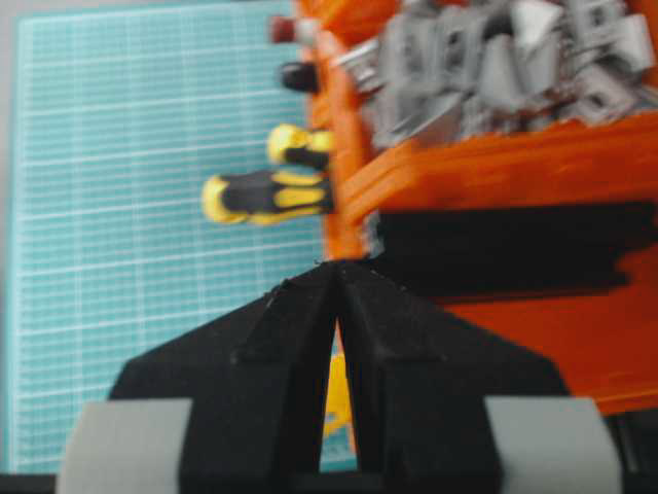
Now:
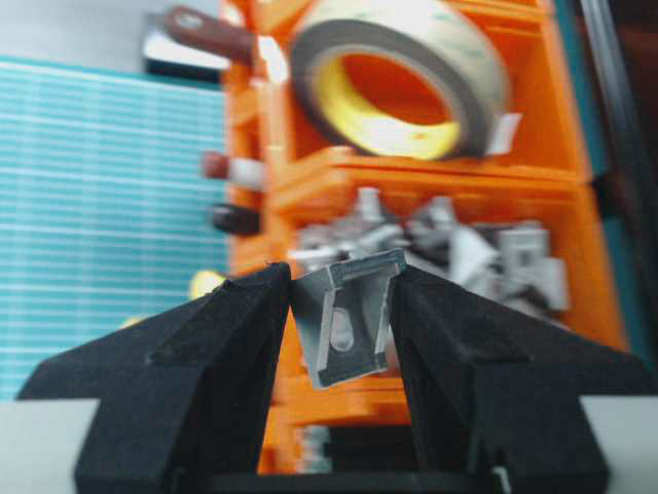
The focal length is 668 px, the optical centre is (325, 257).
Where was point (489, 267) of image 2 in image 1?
[555, 30]
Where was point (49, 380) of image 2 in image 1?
on the gripper
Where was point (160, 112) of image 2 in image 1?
[245, 28]
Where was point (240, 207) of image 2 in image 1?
[306, 63]
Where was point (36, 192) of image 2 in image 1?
[146, 121]
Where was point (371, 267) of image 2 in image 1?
moved
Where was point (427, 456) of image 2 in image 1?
on the gripper
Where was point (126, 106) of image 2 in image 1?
[214, 29]
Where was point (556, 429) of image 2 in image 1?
on the gripper
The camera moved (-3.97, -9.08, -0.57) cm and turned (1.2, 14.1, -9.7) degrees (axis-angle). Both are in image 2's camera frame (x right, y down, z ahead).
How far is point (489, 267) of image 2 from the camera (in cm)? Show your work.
Match in image 1: (555, 30)
Lens distortion: small
With the camera's turn undone = (555, 30) rotated by (-1.2, -14.1, 9.7) degrees = (413, 84)
Parallax in y = 84 - 267 = -183 px
Pixels from centre = 84 - 257 = -173 px
Depth = (focal length * move down - pixels from centre * move ahead) / parallax = (668 * (-9.08) - (-173) * (-0.57)) / (-183) = (-6065.44 - 98.61) / (-183) = -6164.05 / (-183) = 33.7 cm
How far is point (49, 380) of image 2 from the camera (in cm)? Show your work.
Match in image 1: it moves with the camera, so can't triangulate
Depth: about 8.2 cm
